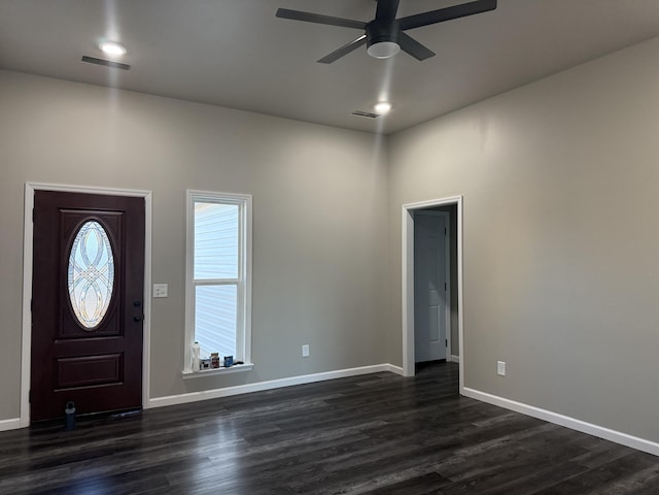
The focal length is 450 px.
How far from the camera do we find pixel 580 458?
3.25 metres

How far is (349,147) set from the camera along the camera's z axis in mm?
5699

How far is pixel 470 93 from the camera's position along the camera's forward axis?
4.46 m

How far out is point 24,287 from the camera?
3895mm

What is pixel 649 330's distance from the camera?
3.35 meters

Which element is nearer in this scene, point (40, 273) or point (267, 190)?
point (40, 273)

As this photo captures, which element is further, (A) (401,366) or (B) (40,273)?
(A) (401,366)

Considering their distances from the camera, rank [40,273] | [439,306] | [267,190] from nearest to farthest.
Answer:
[40,273]
[267,190]
[439,306]

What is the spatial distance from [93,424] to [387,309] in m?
3.50

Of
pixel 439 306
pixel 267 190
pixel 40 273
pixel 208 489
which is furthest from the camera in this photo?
pixel 439 306

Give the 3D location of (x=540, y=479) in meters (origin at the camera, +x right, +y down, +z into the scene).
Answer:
(1.37, 1.51, 2.95)

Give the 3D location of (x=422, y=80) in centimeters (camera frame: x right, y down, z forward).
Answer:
(86, -153, 416)

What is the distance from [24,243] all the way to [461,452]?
13.1ft

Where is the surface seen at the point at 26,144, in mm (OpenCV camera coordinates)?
(-2654, -897, 3949)

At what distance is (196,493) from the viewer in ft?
9.00

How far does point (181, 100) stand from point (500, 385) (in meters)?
4.30

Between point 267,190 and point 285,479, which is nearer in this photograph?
point 285,479

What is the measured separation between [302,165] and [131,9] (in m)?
2.64

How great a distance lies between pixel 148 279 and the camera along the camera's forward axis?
4.41 meters

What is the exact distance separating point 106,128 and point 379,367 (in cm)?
414

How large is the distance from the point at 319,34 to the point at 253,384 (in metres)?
3.55

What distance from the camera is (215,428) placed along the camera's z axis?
3.85 meters

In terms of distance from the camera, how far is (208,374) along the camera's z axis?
4664mm
